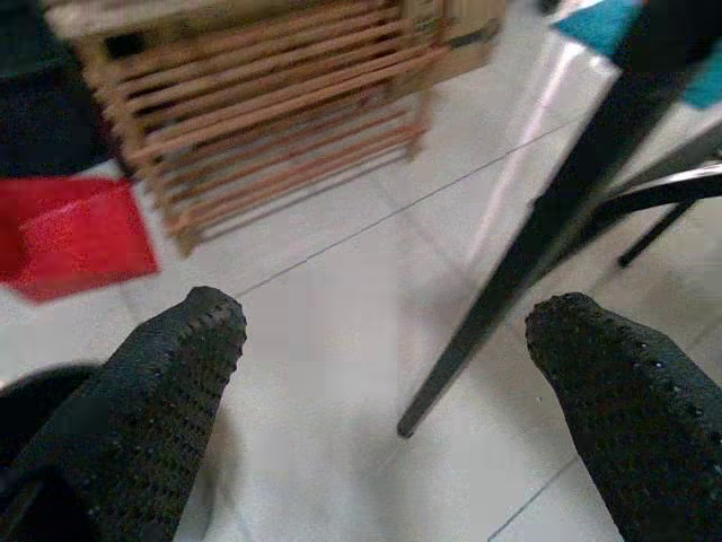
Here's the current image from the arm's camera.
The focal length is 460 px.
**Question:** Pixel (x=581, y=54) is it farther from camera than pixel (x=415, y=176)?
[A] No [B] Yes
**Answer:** [B]

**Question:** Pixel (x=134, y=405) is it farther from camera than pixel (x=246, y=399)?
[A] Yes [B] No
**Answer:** [B]

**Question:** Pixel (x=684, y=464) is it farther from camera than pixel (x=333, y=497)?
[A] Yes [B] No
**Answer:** [B]

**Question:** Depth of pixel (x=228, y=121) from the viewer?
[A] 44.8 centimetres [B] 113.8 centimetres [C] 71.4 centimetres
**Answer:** [C]

